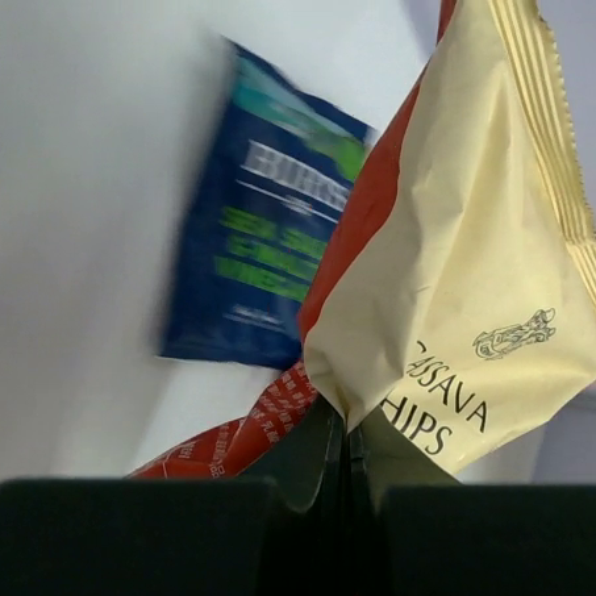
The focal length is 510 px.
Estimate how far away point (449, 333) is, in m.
0.123
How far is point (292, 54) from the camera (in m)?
0.369
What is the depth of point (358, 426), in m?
0.100
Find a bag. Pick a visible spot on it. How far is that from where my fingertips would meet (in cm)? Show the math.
Where the fingertips would meet: pixel (349, 387), depth ~ 14.9 cm
Bag: pixel (284, 161), depth ~ 32.2 cm
Forward = object depth - fingertip depth = 32.2 - 14.9 = 17.3 cm
Right of the fingertips ~ -4.3 cm
Down from the fingertips ~ -11.9 cm
Distance = sqrt(forward**2 + right**2 + down**2) = sqrt(17.3**2 + (-4.3)**2 + (-11.9)**2) = 21.4 cm
